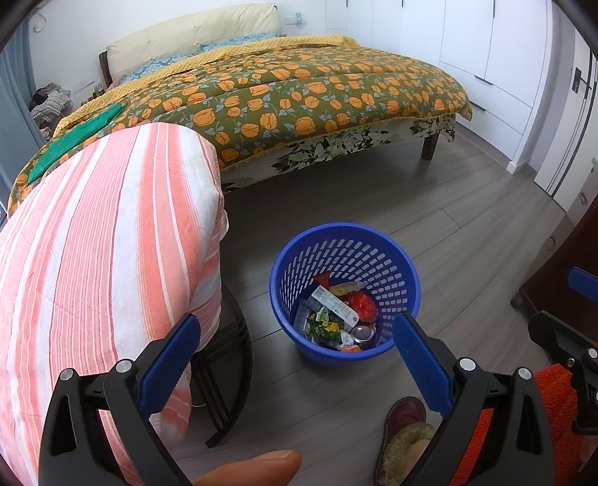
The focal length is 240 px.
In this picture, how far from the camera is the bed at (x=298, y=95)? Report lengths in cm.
50.7cm.
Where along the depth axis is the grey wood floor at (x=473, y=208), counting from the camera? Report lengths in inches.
32.8in.
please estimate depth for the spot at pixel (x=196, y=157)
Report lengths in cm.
23.2cm.
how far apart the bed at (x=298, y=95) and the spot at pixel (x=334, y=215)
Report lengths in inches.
16.5in.
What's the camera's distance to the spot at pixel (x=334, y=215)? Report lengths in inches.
31.7in.
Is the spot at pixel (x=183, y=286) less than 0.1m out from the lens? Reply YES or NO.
NO.
